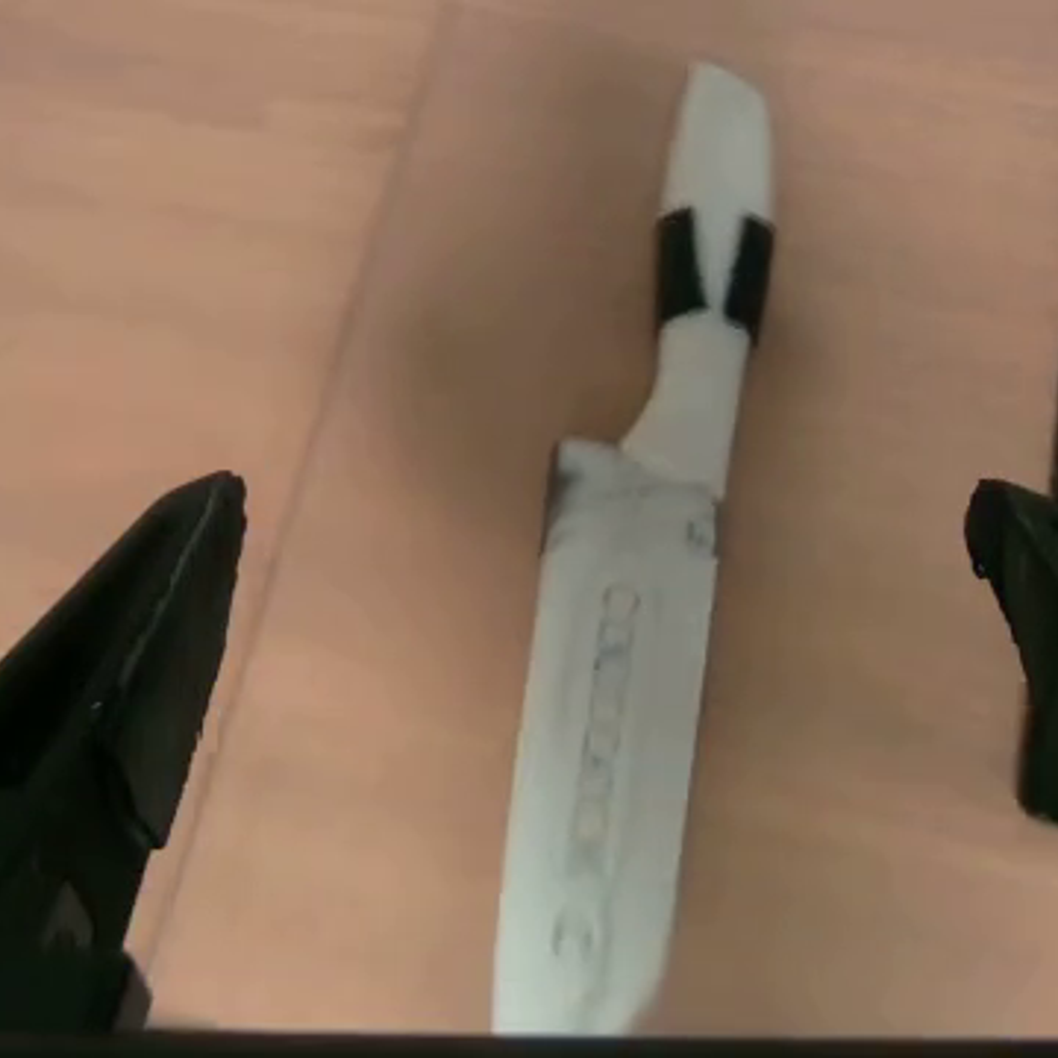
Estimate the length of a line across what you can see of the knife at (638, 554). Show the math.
Physical size ~ 4.6 cm
Opposite edges: (546, 541), (714, 565)
Size in pixels = sqrt((714 - 546)**2 + (565 - 541)**2) = 170 px
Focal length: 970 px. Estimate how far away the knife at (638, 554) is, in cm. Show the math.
Distance from the camera = focal length * physical size / size in pixels = 970 * 4.6 / 170 = 26.2 cm
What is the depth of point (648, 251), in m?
0.301
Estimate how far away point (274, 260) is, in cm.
30.2
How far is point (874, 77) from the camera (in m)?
0.318
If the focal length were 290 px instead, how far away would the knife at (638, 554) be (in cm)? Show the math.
Distance from the camera = focal length * physical size / size in pixels = 290 * 4.6 / 170 = 7.8 cm
